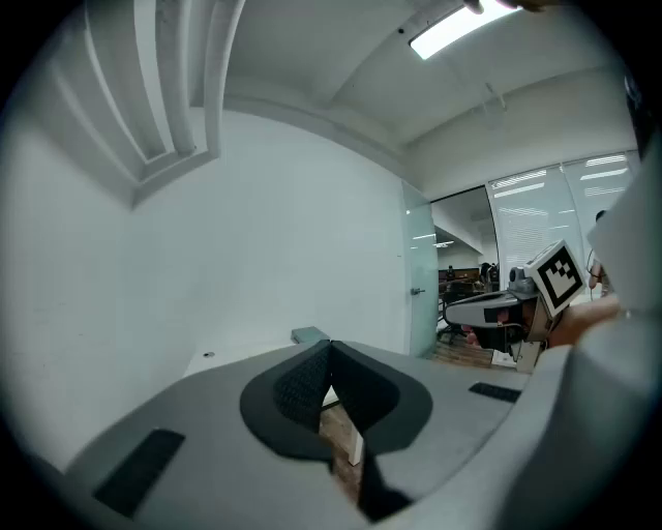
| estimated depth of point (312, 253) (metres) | 1.17 |
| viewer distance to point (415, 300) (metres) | 1.79 |
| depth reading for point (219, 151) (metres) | 0.78 |
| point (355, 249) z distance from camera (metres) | 1.40 |
